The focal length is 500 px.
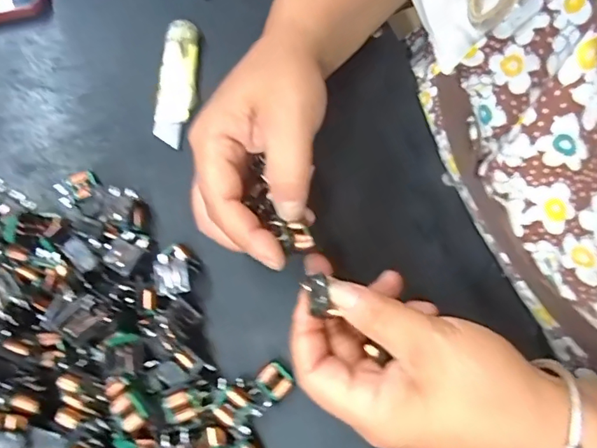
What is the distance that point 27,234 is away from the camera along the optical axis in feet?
0.951

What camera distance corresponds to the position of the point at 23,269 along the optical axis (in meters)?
0.279

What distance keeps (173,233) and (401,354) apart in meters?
0.162

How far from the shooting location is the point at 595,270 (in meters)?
0.220

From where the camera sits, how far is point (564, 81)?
0.646 feet

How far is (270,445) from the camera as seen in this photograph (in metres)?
0.292

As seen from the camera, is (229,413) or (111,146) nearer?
(229,413)

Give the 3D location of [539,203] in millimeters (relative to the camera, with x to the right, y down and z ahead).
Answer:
(113, -10, 237)

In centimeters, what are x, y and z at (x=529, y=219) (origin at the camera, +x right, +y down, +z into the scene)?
(11.1, -0.3, 24.3)

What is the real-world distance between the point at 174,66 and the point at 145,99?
31 mm

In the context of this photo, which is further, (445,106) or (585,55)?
(445,106)

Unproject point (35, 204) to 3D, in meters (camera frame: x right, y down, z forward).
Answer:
(-0.168, -0.013, 0.317)

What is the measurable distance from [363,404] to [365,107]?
24.1 cm

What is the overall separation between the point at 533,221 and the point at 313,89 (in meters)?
0.125

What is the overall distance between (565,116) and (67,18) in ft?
1.104

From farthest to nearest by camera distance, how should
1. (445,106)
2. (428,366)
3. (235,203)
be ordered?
(445,106), (235,203), (428,366)

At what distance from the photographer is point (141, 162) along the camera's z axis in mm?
329

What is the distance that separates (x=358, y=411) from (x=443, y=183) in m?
0.165

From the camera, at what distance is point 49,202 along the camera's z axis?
1.056 ft

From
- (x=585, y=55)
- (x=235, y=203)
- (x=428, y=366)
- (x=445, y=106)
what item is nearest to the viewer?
(x=585, y=55)

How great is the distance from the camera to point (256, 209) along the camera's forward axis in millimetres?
266

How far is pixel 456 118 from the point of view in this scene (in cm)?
31.0

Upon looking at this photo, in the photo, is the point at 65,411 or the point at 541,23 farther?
the point at 65,411
